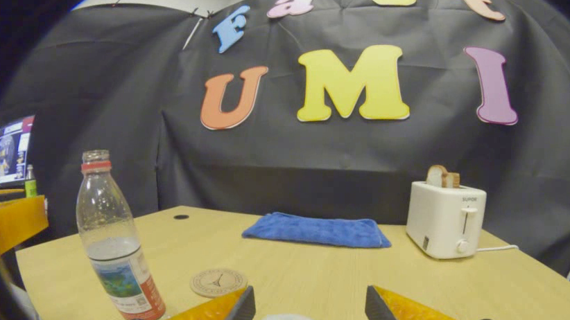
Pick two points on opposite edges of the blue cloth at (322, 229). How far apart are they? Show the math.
Actual size: about 35.6 cm
Opposite edges: (252, 225), (384, 234)
Size in pixels = sqrt((384 - 252)^2 + (234 - 225)^2) = 132 px
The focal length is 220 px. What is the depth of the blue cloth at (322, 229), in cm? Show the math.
Distance from the camera = focal length * actual size / size in pixels = 220 * 35.6 / 132 = 59.3 cm
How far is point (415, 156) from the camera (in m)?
0.582
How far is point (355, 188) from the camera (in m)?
0.659
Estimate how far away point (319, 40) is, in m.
0.635
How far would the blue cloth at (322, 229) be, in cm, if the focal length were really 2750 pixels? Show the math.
Distance from the camera = focal length * actual size / size in pixels = 2750 * 35.6 / 132 = 741.7 cm
